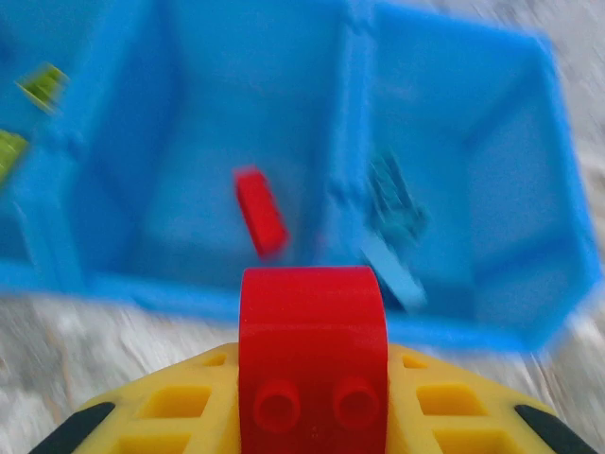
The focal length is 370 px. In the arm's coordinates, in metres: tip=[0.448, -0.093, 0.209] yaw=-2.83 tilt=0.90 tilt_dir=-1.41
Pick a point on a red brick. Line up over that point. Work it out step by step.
Red brick: pixel (312, 351)
Going straight down, the gripper lands at: (312, 367)
Error right in the picture ~ -0.005 m
Error up in the picture ~ 0.001 m
Picture right, in the arm's axes = (cos(yaw), sin(yaw)) = (cos(-2.83), sin(-2.83)) = (-0.952, -0.307)
Picture up, in the arm's axes = (-sin(yaw), cos(yaw)) = (0.307, -0.952)
Move = error right * picture right + error up * picture up = -0.005 * (-0.952, -0.307) + 0.001 * (0.307, -0.952) = (0.005, 0.001) m
New position = tip + move = (0.448, -0.093) + (0.005, 0.001) = (0.453, -0.092) m
Length of the move = sqrt(0.005**2 + 0.001**2) = 0.005 m
Lined up before the move (within 0.02 m)? 0.005 < 0.02, so yes
